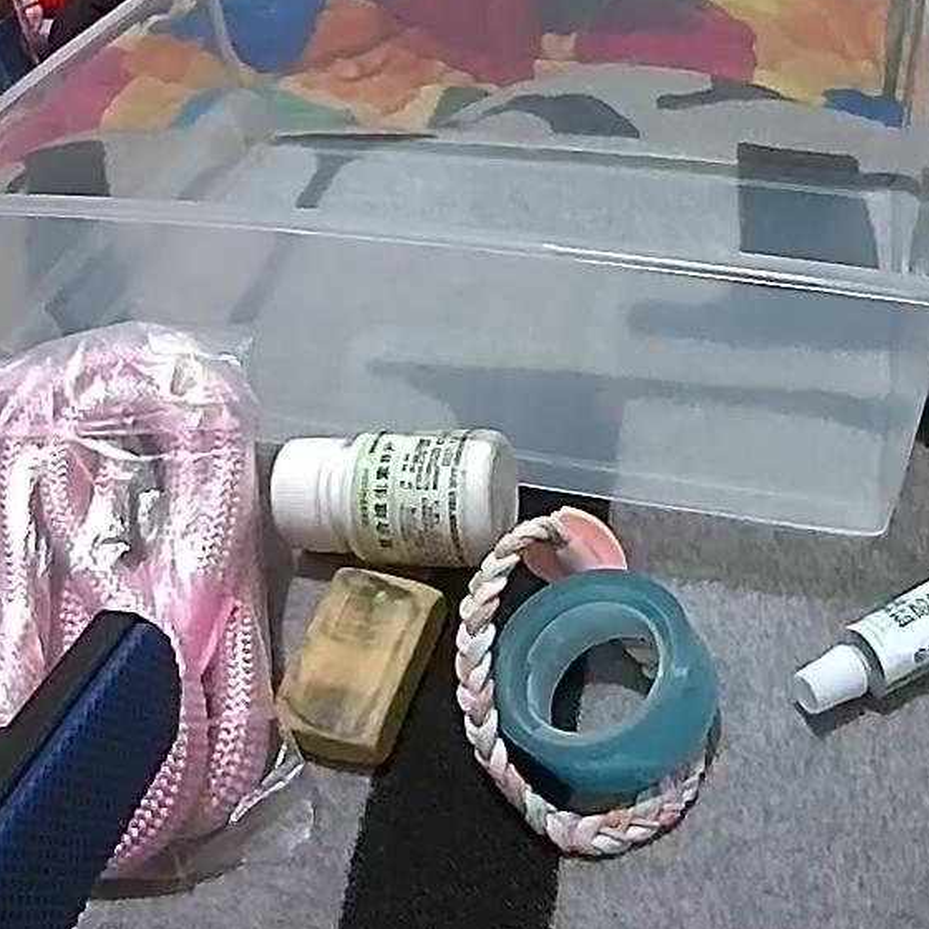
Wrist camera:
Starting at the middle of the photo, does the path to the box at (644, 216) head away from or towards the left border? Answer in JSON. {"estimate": "away from"}
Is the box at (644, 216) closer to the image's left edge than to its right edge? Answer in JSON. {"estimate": "no"}
